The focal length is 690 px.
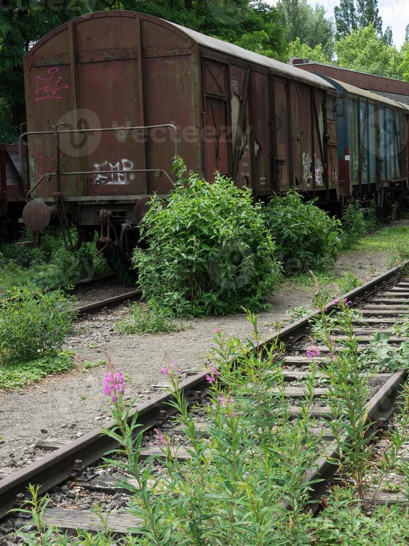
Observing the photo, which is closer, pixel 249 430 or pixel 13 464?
pixel 249 430

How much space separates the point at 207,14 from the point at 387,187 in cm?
931

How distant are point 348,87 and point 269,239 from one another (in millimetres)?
11321

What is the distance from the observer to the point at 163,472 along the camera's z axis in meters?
3.86

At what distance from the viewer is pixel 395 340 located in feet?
22.0

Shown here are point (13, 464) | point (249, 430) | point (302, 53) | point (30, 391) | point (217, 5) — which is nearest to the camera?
point (249, 430)

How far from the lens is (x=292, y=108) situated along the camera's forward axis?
13.7 meters

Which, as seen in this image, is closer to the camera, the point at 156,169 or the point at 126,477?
the point at 126,477

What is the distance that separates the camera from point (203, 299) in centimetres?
870

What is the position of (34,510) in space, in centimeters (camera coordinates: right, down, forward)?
(-56, 79, 229)

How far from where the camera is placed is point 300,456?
9.70 feet

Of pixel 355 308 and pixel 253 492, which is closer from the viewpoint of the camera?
pixel 253 492

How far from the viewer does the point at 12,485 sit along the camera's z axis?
3.44 meters

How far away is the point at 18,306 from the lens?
23.6ft

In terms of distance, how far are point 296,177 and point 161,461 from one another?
11.5 meters

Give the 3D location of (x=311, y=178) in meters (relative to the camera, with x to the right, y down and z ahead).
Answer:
(2.35, -2.07, 15.04)

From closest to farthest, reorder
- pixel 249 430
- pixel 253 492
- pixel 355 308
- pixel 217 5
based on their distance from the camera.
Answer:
pixel 253 492 < pixel 249 430 < pixel 355 308 < pixel 217 5

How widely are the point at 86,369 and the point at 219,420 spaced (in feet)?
12.1

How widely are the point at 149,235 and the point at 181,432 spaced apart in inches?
227

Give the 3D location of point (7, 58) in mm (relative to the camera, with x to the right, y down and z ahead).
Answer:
(-4972, -5400, 17359)

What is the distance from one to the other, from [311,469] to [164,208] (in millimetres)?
7339

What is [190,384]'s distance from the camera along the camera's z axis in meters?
5.16

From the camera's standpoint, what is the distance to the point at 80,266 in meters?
11.7
